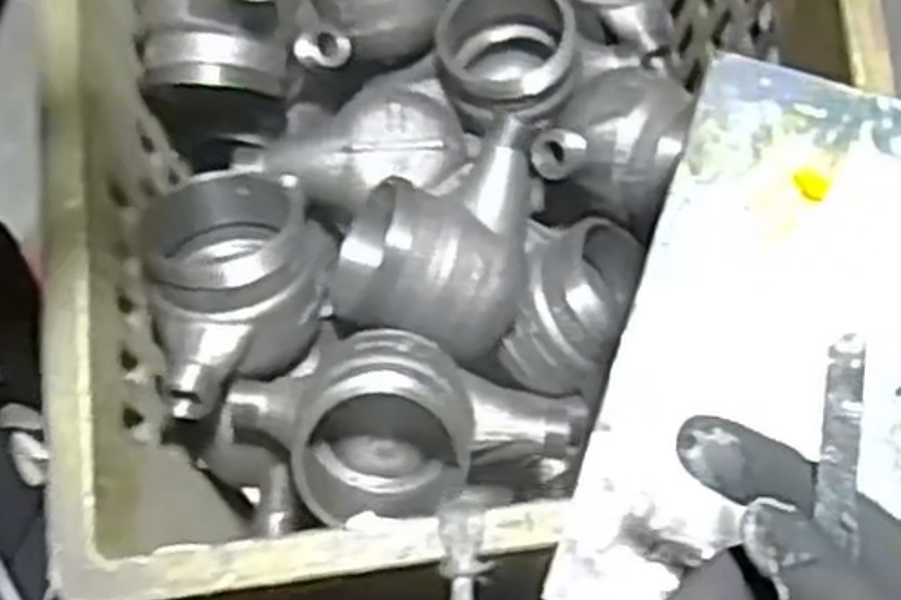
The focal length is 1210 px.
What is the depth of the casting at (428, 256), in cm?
65.5
